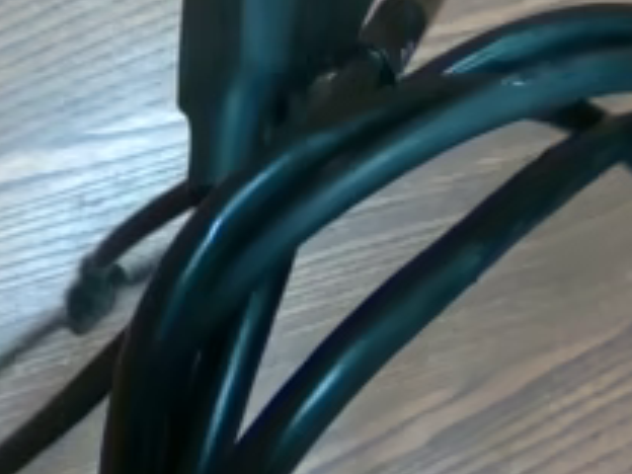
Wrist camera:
**I'd like to know which is nearer the camera: pixel (x=533, y=436) or pixel (x=208, y=37). Return JSON.**
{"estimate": "pixel (x=208, y=37)"}

**Roughly how much farther back than pixel (x=129, y=445) is pixel (x=62, y=451), in centimetres? Round it. Return JSON.**
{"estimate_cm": 34}

**So how far away from us is pixel (x=439, y=381) in this picture, in centimetres? Round it. Return JSON.**
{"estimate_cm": 47}

